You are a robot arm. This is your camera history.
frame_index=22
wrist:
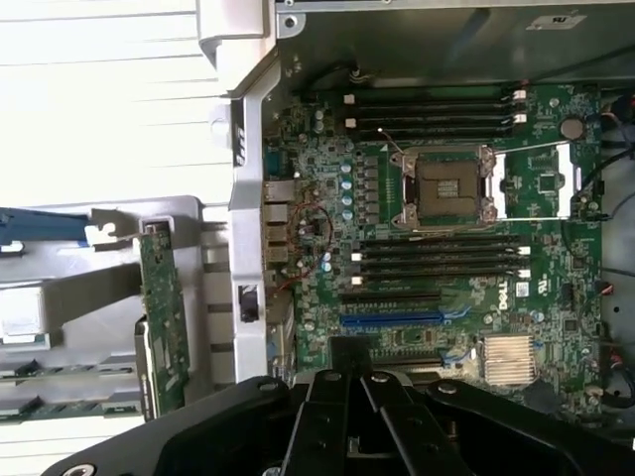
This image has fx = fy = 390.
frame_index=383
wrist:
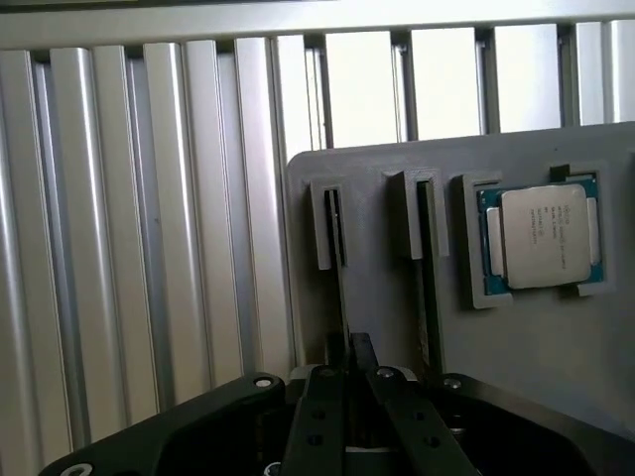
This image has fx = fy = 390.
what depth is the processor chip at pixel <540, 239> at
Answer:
around 162 mm
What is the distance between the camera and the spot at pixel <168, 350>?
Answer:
around 178 mm
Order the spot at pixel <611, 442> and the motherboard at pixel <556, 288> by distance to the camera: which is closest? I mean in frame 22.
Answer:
the spot at pixel <611, 442>
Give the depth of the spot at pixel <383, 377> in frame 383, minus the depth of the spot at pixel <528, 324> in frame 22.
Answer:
-253 mm
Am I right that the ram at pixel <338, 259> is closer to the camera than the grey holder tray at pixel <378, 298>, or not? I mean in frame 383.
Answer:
yes
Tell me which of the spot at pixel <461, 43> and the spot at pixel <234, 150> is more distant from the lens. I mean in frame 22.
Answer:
the spot at pixel <461, 43>
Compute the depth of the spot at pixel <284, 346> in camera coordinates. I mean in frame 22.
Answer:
around 258 mm
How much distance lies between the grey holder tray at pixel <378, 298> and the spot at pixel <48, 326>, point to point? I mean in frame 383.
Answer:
around 148 mm
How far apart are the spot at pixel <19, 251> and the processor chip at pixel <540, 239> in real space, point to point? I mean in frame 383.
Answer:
around 226 mm
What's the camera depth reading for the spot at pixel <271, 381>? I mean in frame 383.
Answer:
around 106 mm
